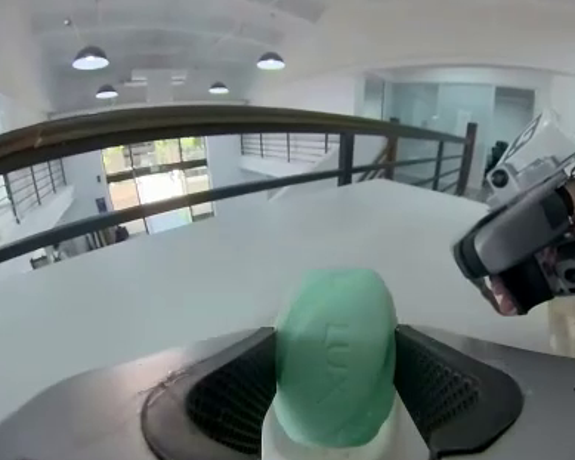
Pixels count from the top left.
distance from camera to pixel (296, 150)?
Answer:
~720.3 centimetres
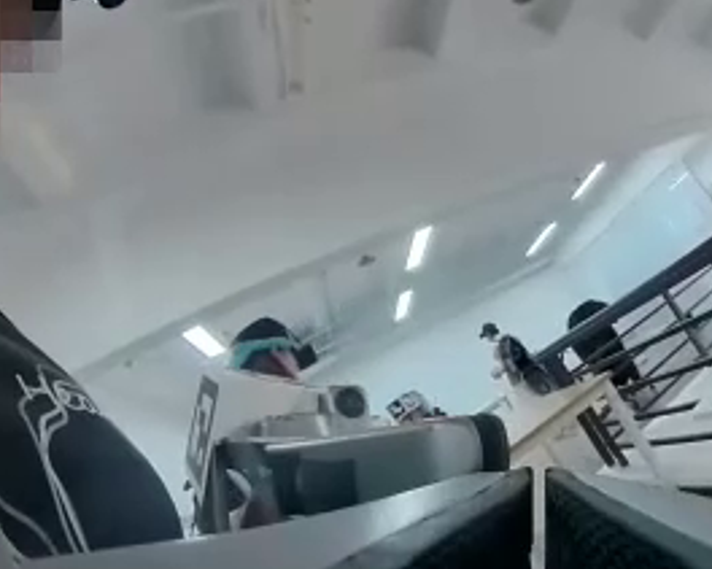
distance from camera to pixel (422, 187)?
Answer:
~347.5 centimetres
